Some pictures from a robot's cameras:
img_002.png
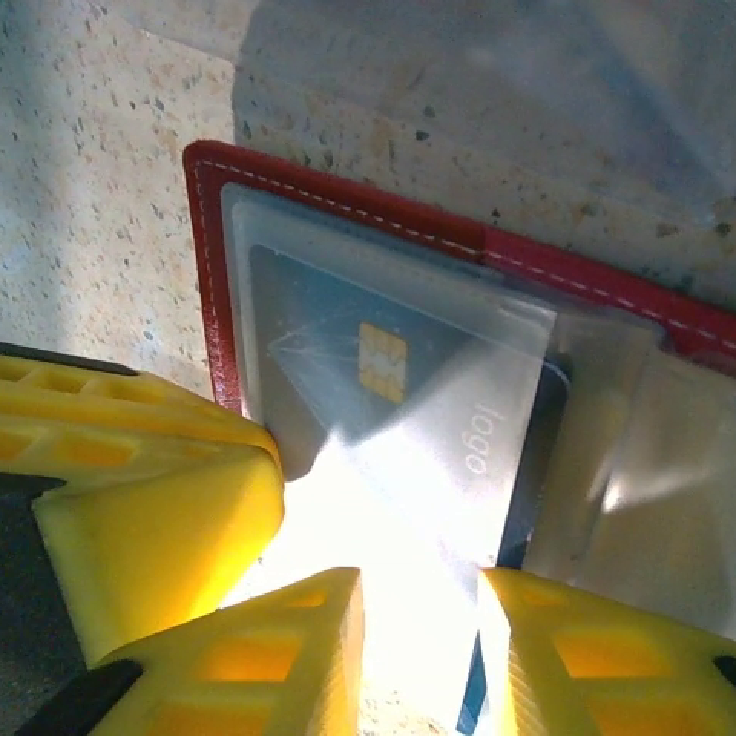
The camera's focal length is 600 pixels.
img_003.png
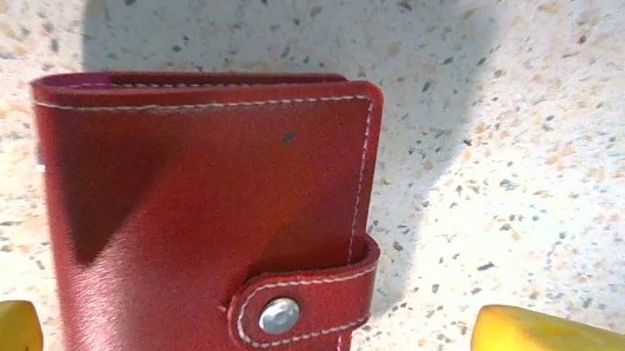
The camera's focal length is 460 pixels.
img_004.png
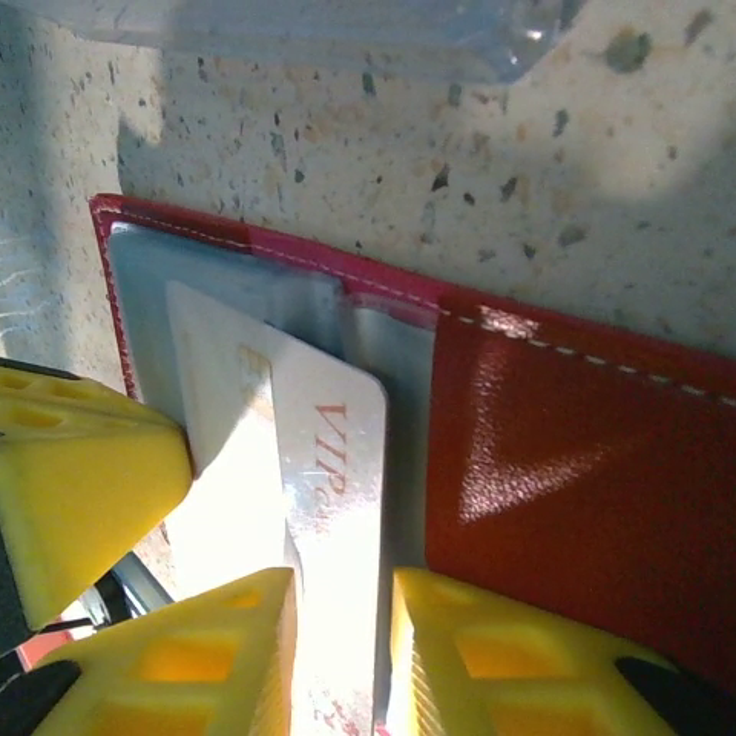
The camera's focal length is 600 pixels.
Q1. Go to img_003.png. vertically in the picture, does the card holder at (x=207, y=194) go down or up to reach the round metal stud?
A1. down

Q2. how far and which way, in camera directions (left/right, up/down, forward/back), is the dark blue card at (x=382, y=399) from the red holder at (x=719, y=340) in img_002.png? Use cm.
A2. 3.5 cm left, 0.7 cm down, 2.7 cm forward

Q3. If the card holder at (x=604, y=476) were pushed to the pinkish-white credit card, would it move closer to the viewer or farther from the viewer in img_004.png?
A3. farther

